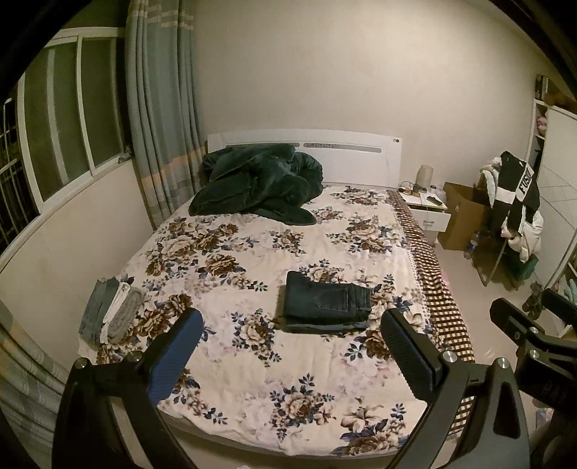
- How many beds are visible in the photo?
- One
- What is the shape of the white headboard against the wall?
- Long and rectangular
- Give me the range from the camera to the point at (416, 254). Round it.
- Roughly 106 centimeters.
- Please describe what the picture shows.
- The picture shows a bedroom viewed from above, with black gripper fingers in the foreground and folded dark clothing and a bunched dark green fabric lying on a bed with a floral cover.
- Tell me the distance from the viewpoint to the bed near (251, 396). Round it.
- Roughly 57 centimeters.
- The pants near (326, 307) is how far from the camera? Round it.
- Roughly 74 centimeters.
